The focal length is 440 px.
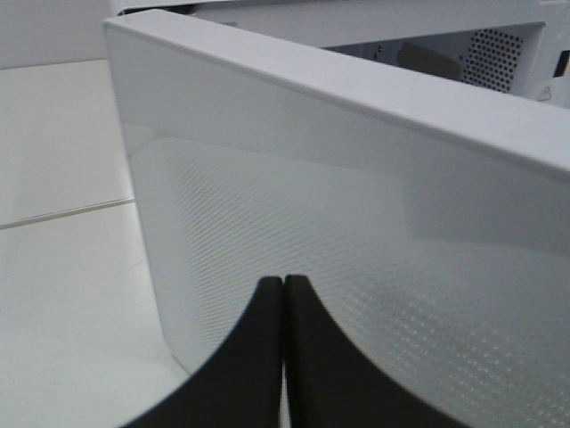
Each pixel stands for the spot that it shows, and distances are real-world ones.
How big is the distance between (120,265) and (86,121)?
15.59 inches

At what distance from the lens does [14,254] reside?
46.3 cm

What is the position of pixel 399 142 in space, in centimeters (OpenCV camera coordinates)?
(3.1, -1.4, 11.6)

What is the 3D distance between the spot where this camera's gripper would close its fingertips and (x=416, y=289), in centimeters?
4.2

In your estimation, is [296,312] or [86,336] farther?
[86,336]

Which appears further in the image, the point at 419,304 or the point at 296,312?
the point at 419,304

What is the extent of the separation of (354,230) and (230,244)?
77 mm

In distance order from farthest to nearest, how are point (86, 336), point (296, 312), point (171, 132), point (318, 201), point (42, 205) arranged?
point (42, 205)
point (86, 336)
point (171, 132)
point (318, 201)
point (296, 312)

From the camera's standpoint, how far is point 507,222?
0.104 metres

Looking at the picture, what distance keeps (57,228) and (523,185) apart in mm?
505

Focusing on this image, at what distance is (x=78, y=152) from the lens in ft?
2.147

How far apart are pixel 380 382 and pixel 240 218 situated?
120 mm

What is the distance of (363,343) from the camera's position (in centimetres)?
15.9

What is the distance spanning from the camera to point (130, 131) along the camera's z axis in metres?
0.223

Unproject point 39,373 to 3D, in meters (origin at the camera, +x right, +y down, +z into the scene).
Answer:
(-0.188, 0.138, 0.343)

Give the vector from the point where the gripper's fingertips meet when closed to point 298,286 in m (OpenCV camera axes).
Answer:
(0.004, -0.009, -0.012)

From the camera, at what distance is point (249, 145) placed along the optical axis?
160 mm

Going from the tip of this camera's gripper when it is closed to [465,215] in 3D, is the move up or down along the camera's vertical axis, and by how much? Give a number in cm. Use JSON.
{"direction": "up", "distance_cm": 2.7}

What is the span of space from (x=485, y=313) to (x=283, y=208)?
7.4cm

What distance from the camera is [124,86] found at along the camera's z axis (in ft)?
0.683

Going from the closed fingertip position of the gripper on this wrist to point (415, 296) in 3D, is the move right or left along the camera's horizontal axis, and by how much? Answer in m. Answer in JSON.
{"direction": "right", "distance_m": 0.040}

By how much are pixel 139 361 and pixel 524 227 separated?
0.323 metres

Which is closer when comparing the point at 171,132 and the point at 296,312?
the point at 296,312

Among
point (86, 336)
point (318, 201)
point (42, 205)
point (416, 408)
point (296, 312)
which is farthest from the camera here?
point (42, 205)

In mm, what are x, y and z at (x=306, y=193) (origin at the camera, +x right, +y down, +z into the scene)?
(8, -1, 149)

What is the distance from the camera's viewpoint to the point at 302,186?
149 mm

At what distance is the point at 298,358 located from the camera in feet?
0.261
